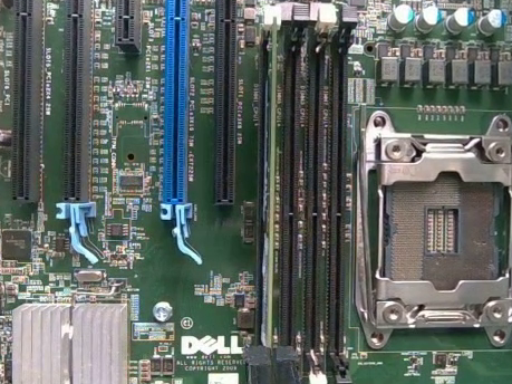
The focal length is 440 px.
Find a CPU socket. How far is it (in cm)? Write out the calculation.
Pixel: (442, 219)
Edges: (439, 135), (442, 327)
Apparent size = sqrt((442 - 439)^2 + (327 - 135)^2) = 192 px
Real size: about 8.5 cm
Distance from the camera = focal length * real size / apparent size = 440 * 8.5 / 192 = 19.5 cm
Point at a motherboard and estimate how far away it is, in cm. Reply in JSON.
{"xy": [191, 145], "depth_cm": 19.1}
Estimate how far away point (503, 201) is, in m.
0.197
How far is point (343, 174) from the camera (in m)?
0.192
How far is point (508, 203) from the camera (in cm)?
19.8
